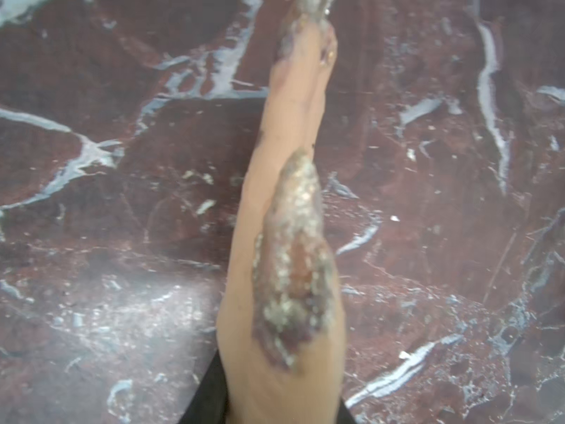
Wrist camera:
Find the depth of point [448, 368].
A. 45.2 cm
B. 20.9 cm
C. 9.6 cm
B
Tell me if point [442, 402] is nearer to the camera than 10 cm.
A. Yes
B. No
B
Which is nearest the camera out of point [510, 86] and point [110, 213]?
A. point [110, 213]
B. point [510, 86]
A
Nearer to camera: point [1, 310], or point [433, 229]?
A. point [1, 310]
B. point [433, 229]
A
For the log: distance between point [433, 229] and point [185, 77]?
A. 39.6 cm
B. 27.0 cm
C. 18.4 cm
C
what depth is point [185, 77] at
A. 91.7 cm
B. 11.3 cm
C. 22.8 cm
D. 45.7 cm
B
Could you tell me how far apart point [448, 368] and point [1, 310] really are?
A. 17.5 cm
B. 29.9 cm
B
